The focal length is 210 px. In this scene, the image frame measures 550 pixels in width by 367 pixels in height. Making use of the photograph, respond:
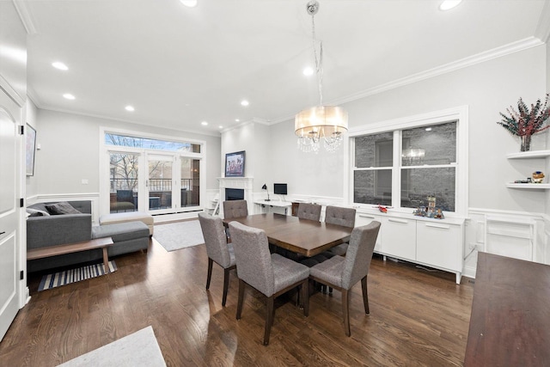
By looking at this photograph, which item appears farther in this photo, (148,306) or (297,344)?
(148,306)

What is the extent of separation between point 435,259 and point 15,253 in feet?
15.5

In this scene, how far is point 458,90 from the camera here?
296cm

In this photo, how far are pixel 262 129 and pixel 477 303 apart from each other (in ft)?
17.8

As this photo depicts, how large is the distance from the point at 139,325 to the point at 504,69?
16.2 ft

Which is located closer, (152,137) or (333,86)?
(333,86)

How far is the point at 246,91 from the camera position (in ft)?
12.9

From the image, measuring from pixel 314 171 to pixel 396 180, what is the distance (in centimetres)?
170

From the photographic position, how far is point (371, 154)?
3996 millimetres

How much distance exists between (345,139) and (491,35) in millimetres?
2210

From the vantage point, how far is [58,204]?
3.88m

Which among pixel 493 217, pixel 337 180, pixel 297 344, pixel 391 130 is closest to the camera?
pixel 297 344

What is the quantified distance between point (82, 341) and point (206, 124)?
533 cm

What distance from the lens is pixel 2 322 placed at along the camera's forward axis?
69.0 inches

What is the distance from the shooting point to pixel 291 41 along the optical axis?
2.48 m

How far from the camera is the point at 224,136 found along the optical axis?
681 cm

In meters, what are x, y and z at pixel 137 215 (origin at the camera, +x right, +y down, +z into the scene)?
(-3.01, 0.70, 4.68)

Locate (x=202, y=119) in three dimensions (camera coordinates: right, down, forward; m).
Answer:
(-1.96, -1.71, 5.75)

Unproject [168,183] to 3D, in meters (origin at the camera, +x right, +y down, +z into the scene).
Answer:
(-3.33, 0.00, 6.64)

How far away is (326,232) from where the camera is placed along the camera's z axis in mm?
2418

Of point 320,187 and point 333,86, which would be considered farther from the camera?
point 320,187

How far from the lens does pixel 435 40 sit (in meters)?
2.46

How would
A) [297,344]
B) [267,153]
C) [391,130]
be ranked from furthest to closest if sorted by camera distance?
[267,153] > [391,130] > [297,344]
